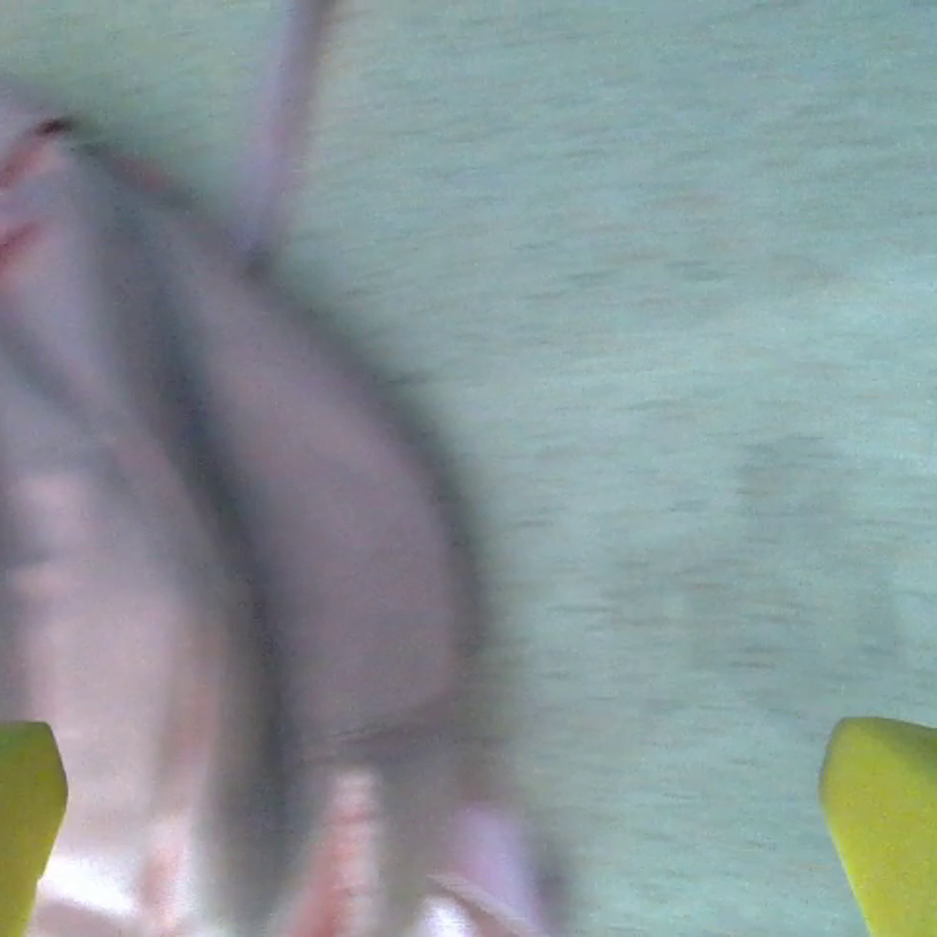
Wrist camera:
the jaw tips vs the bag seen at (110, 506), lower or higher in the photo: lower
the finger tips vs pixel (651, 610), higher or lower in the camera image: lower
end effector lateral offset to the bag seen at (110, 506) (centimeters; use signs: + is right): -8.1
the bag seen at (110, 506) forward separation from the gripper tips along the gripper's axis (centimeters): 9.8
